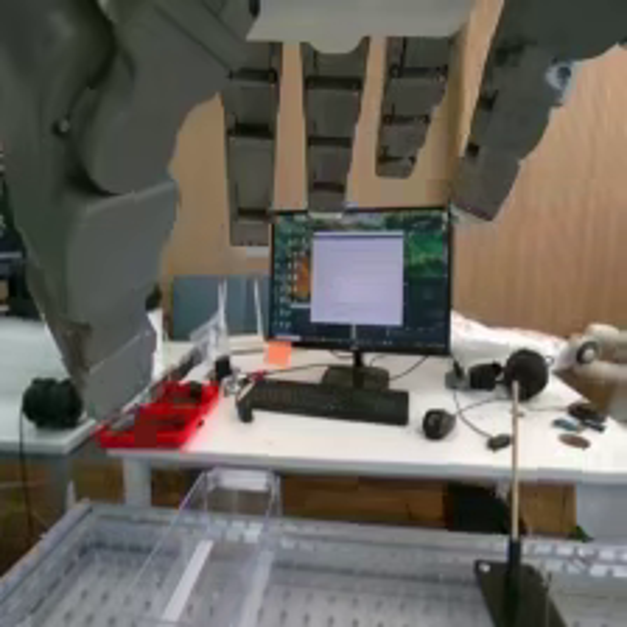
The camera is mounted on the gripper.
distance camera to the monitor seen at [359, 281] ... 113 centimetres
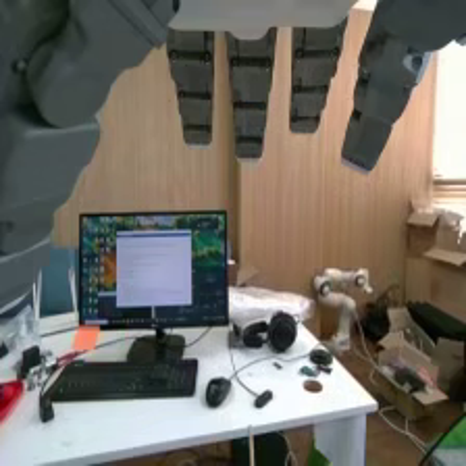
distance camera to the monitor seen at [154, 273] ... 103 centimetres
